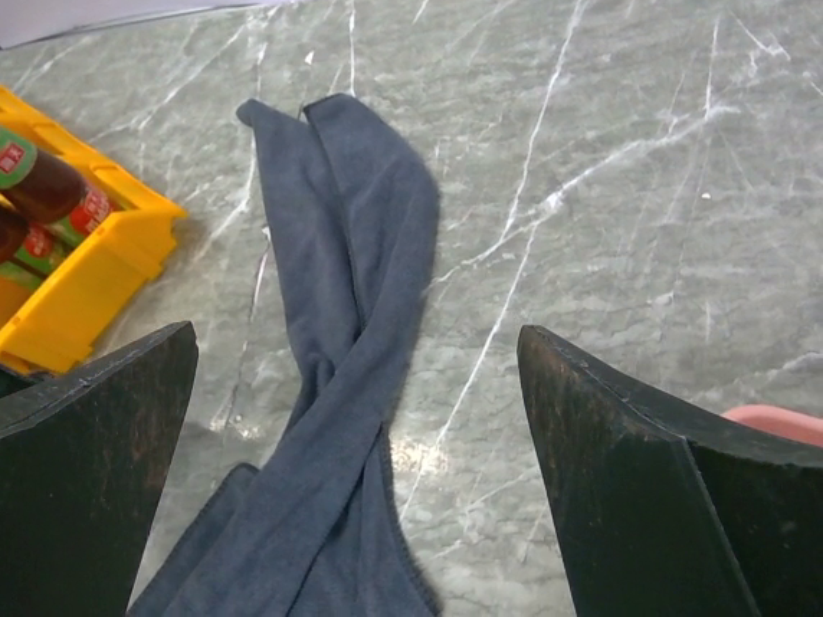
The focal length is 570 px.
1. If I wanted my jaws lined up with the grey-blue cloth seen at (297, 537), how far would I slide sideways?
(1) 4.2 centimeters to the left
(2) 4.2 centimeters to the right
1
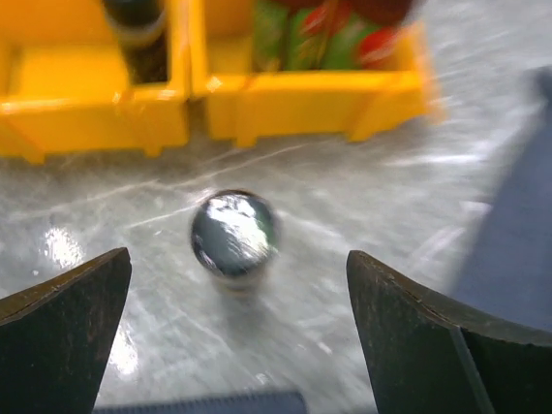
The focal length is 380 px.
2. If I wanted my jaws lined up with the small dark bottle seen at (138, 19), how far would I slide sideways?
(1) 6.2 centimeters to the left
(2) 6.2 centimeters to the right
1
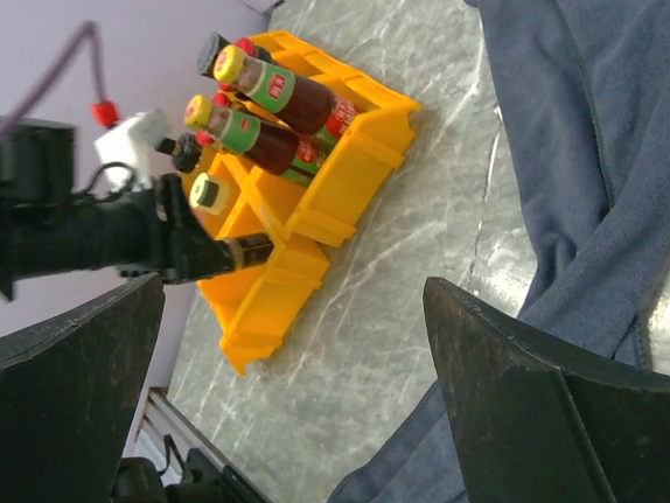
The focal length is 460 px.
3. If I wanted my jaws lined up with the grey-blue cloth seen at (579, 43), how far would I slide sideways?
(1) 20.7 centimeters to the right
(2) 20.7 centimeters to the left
1
